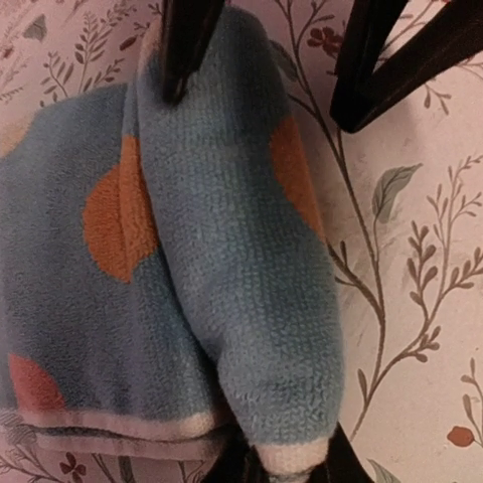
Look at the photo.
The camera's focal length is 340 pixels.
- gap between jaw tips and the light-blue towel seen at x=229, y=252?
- approximately 0.054 metres
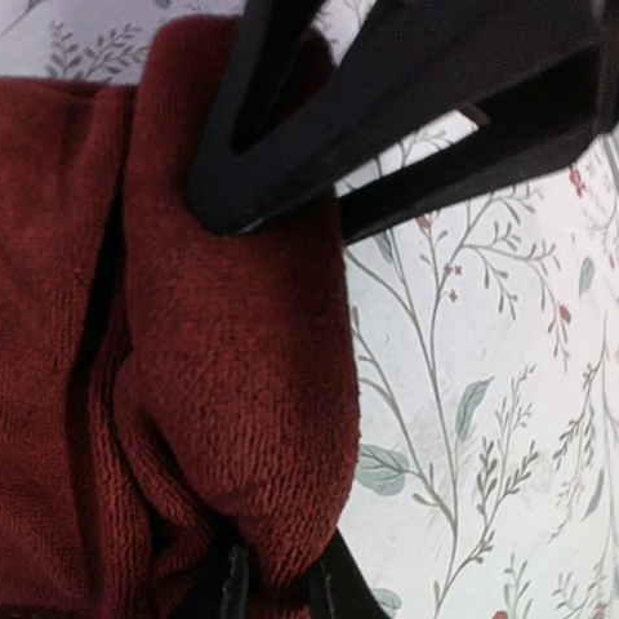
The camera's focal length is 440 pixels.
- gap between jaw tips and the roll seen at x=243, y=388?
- approximately 0.044 metres
